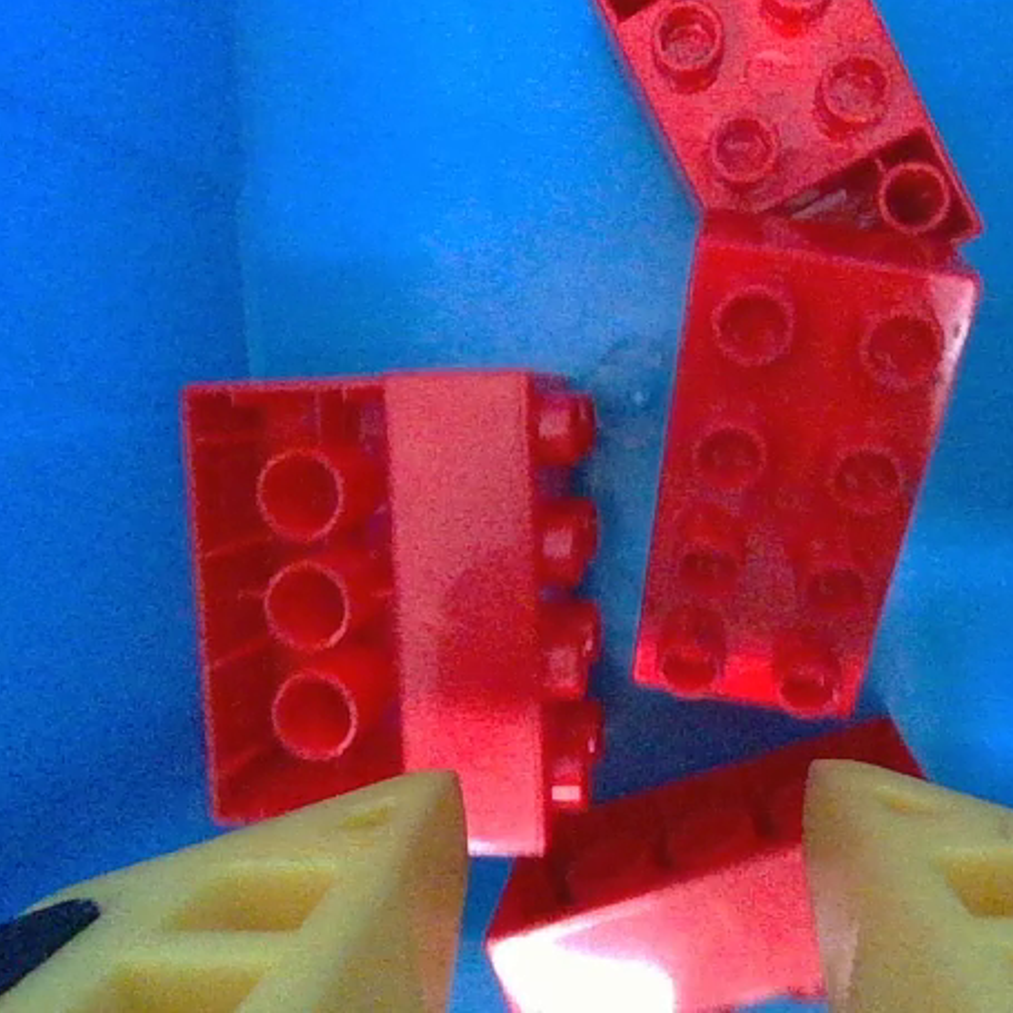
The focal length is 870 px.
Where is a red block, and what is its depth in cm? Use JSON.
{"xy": [760, 54], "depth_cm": 11.6}
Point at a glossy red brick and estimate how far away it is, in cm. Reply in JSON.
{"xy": [824, 332], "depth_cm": 10.0}
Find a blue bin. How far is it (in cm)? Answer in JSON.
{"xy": [279, 156], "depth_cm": 14.0}
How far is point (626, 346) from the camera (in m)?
0.14
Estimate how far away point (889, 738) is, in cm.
13.3
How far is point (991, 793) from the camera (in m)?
0.14
